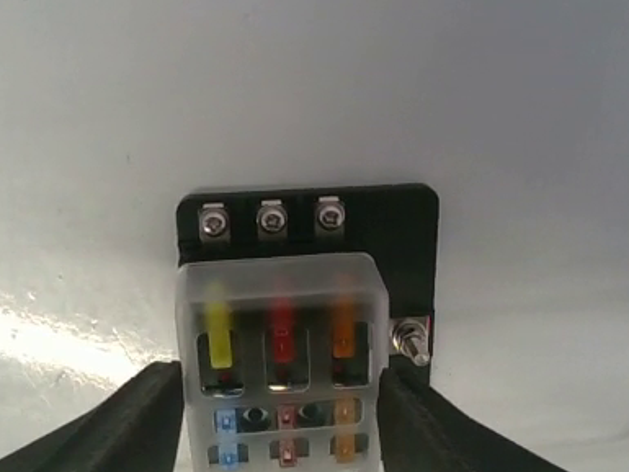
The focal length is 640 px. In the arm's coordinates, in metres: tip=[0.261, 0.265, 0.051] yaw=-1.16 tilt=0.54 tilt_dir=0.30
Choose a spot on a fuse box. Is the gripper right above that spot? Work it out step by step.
Fuse box: at (281, 333)
Spot straight below the gripper: (267, 368)
Offset right in the image ≈ 0.003 m
Offset up in the image ≈ 0.010 m
Image right, in the arm's axes = (cos(yaw), sin(yaw)) = (cos(-1.16), sin(-1.16)) = (0.399, -0.917)
Image up, in the arm's axes = (-sin(yaw), cos(yaw)) = (0.917, 0.399)
Move = offset right × image right + offset up × image up = 0.003 × (0.399, -0.917) + 0.010 × (0.917, 0.399) = (0.010, 0.001) m
New position = tip + move = (0.261, 0.265) + (0.010, 0.001) = (0.271, 0.266) m
Length of the move = √(0.010² + 0.001²) = 0.010 m
Lined up (within 0.02 m)? 0.010 < 0.02, so yes
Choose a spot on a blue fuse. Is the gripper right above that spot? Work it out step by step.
Blue fuse: at (224, 415)
Spot straight below the gripper: (267, 368)
Offset right in the image ≈ -0.011 m
Offset up in the image ≈ -0.013 m
Image right, in the arm's axes = (cos(yaw), sin(yaw)) = (cos(-1.16), sin(-1.16)) = (0.399, -0.917)
Image up, in the arm's axes = (-sin(yaw), cos(yaw)) = (0.917, 0.399)
Move = offset right × image right + offset up × image up = -0.011 × (0.399, -0.917) + (-0.013) × (0.917, 0.399) = (-0.016, 0.005) m
New position = tip + move = (0.261, 0.265) + (-0.016, 0.005) = (0.245, 0.270) m
Length of the move = √((-0.016)² + 0.005²) = 0.017 m
Lined up (within 0.02 m)? 0.017 < 0.02, so yes
